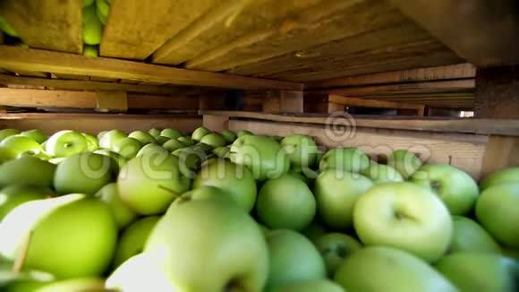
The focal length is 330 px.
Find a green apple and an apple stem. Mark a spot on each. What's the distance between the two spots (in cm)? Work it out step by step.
Green apple: pixel (404, 219), depth ≈ 23.7 cm
Apple stem: pixel (22, 254), depth ≈ 18.4 cm
Difference in the image plane ≈ 23.8 cm
Depth difference = 23.7 - 18.4 = 5.3 cm
Total distance = sqrt(difference in the image plane^2 + depth difference^2) = sqrt(23.8^2 + 5.3^2) = 24.4 cm
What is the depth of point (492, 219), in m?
0.269
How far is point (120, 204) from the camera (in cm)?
26.5
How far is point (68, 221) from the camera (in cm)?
20.8
